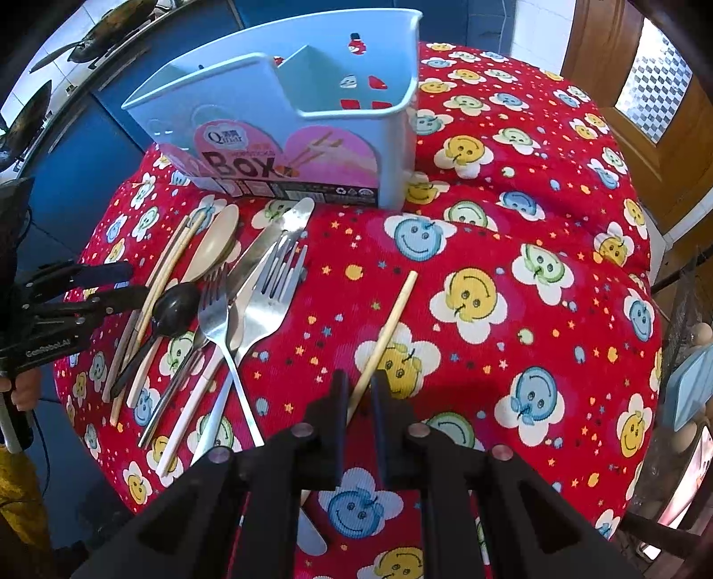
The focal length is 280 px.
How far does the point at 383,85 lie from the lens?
11.9 centimetres

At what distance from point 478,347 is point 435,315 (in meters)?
0.026

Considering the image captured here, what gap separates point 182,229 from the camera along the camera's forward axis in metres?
0.177

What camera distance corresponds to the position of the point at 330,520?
0.346ft

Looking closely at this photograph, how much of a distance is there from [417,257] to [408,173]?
0.206ft

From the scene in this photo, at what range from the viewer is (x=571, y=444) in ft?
0.314

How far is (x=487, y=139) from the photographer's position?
0.511 ft

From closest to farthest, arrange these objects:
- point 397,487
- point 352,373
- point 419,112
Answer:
1. point 397,487
2. point 352,373
3. point 419,112

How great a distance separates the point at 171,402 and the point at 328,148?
0.574 feet

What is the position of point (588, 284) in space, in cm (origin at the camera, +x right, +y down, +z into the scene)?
(13.5, -1.5, 11.6)

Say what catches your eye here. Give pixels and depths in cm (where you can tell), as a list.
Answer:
- wooden door (624, 89)
- lone bamboo chopstick (392, 321): 13.1 cm
- beige spoon (216, 242): 15.8 cm
- knife (285, 227): 15.4 cm
- light blue utensil box (267, 98): 8.7 cm
- black spoon (176, 307): 14.4 cm

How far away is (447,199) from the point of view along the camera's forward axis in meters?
0.170

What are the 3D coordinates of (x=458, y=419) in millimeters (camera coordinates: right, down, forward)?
(46, 50, 112)

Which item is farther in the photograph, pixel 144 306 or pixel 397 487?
pixel 144 306

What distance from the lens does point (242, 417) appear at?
12.9 centimetres

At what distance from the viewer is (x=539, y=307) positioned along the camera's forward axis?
120mm

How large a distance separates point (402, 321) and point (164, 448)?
0.172 meters

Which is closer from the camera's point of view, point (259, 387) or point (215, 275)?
point (259, 387)
